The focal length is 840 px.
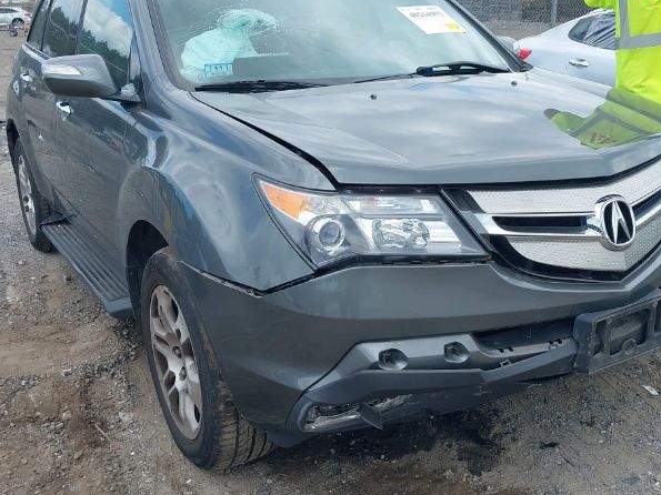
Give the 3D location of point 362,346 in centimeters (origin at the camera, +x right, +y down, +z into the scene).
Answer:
(9, 27, 231)

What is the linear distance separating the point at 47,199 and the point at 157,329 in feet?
7.19

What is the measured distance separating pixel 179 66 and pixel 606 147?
1593 millimetres

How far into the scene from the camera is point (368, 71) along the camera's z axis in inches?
132

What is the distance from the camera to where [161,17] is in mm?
3346

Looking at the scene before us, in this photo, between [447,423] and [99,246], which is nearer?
[447,423]

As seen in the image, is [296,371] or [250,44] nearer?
[296,371]

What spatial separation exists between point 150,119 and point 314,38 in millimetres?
786

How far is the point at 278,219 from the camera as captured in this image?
93.5 inches

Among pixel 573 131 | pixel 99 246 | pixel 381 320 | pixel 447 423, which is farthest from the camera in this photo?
pixel 99 246

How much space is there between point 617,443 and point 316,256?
1522mm

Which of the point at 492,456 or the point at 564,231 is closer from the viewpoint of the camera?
the point at 564,231

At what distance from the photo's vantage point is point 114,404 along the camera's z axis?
361cm

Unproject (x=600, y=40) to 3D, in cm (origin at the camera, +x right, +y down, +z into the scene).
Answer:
(235, -181, 715)

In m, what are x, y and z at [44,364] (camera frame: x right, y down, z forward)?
(-1.33, 0.55, 4.01)

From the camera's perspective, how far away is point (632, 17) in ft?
13.3

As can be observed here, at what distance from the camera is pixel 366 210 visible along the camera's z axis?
2351mm

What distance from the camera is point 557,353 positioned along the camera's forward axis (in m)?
2.44

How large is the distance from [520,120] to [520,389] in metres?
0.92

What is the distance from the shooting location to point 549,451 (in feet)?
10.0

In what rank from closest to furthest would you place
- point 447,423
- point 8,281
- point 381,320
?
point 381,320 < point 447,423 < point 8,281

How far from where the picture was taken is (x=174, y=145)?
113 inches

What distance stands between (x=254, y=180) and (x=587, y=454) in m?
1.60
